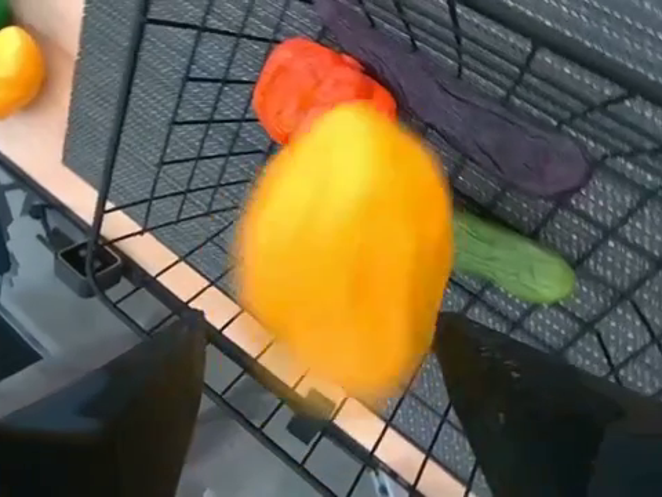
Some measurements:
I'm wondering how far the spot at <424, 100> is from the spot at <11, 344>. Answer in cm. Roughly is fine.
Roughly 244 cm in a straight line.
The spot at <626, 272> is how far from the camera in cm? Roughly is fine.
Depth: 26 cm.
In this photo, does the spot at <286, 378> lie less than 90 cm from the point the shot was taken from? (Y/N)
Y.
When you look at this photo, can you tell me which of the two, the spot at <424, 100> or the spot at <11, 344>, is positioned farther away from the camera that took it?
The spot at <11, 344>, it's more distant.
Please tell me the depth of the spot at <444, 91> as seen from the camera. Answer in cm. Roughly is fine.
Estimated at 24 cm.
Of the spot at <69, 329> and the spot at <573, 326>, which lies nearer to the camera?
The spot at <573, 326>, I think.
